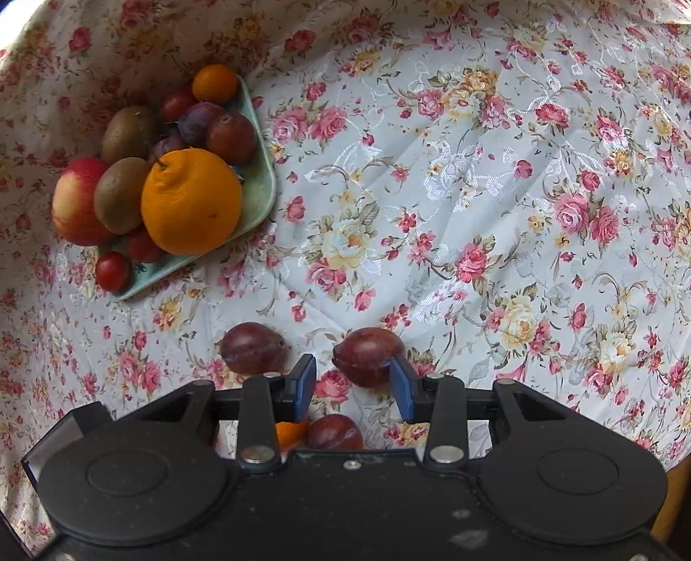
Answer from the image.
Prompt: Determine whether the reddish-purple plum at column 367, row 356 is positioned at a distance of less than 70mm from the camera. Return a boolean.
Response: false

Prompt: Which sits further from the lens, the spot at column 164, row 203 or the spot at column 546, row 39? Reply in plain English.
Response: The more distant is the spot at column 546, row 39.

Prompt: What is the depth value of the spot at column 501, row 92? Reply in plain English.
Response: Looks like 181mm.

